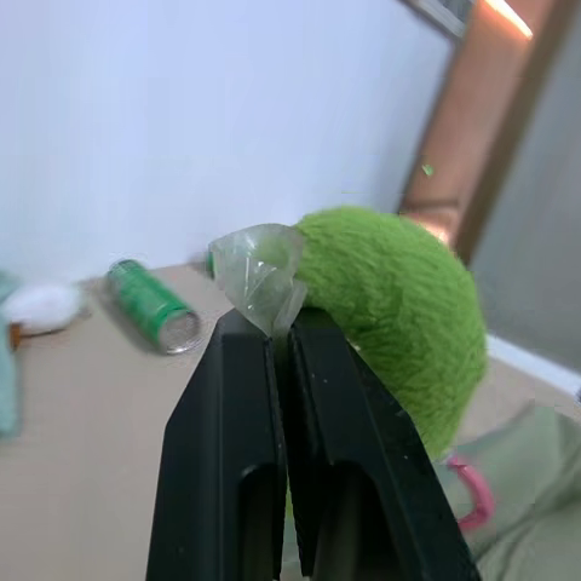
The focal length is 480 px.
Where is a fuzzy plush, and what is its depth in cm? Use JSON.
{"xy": [392, 287], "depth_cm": 9.1}
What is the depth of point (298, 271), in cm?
8.9
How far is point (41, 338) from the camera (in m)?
0.483
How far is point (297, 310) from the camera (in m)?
0.082
